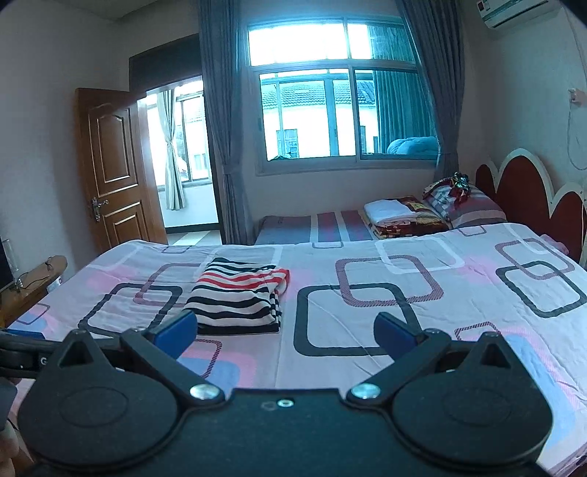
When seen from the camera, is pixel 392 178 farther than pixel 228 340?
Yes

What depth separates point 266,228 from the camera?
6.908 feet

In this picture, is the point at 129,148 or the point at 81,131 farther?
the point at 129,148

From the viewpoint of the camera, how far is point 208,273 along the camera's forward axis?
700mm

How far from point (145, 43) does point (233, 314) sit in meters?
2.779

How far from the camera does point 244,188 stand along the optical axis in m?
2.312

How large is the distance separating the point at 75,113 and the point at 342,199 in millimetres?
2373

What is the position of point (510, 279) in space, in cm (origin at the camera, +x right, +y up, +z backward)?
(60.9, -7.7, -57.1)

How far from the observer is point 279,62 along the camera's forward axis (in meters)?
1.981

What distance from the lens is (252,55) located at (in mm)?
1980

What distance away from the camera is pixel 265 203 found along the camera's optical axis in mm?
2360

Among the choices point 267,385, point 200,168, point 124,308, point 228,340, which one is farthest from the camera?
point 200,168

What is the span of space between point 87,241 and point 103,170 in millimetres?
578

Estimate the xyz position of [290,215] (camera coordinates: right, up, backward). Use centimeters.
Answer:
(0.7, 31.2, -238.8)

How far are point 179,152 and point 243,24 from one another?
236.6 cm

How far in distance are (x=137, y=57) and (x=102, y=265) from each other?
2.323m

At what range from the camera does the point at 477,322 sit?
1.497 ft

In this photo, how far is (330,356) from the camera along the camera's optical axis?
1.529 ft

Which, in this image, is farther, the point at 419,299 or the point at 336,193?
the point at 336,193

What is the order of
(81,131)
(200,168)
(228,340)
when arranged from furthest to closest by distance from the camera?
(200,168)
(81,131)
(228,340)

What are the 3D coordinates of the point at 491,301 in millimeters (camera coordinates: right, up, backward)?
(477, -118, -513)

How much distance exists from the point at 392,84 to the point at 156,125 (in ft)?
11.395

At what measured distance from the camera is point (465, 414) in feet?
0.143
